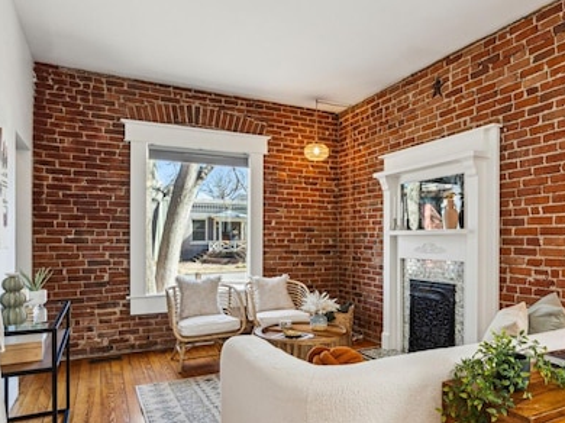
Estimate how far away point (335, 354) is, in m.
2.001
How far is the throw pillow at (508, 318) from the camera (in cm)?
247.4
